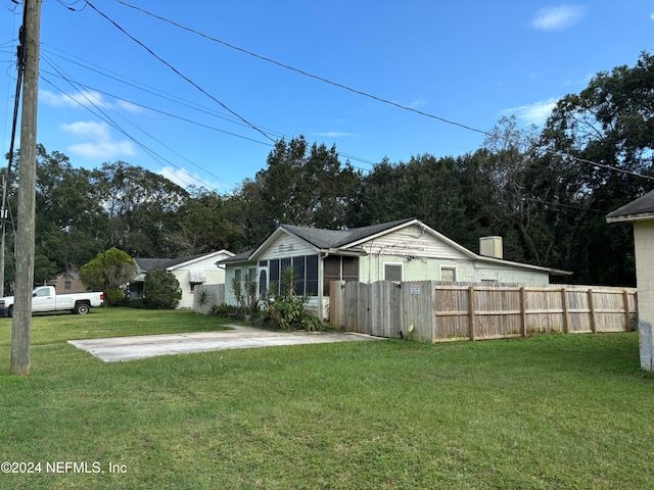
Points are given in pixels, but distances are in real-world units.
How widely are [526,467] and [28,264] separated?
303 inches

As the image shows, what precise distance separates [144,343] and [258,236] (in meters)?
30.1

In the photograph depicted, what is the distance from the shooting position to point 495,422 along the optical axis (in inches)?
193

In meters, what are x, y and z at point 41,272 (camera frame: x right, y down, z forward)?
(-26.19, 2.48, 43.22)

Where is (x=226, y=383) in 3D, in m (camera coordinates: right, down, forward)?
(-1.49, 2.05, 7.00)

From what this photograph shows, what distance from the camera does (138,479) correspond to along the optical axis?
3631 mm

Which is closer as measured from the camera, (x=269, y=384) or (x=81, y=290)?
(x=269, y=384)

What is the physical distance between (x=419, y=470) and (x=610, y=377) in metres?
5.28

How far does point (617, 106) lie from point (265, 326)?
75.2ft

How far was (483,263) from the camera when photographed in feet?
65.3

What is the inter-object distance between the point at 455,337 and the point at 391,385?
5.76 meters

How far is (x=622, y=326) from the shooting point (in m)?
16.0

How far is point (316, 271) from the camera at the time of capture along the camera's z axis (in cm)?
1642

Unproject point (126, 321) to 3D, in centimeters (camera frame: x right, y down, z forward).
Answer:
(-841, 319, 1973)

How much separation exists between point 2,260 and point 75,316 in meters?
7.85

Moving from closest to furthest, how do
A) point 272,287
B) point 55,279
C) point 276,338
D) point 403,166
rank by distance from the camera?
point 276,338
point 272,287
point 403,166
point 55,279

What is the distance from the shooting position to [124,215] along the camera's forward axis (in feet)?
178

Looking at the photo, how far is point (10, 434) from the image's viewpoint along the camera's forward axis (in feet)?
15.5

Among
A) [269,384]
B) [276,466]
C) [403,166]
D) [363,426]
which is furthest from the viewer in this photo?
[403,166]

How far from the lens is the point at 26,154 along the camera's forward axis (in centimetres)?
775

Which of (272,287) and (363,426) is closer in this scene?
(363,426)

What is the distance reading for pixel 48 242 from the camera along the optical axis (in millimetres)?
46250

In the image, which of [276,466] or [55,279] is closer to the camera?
[276,466]
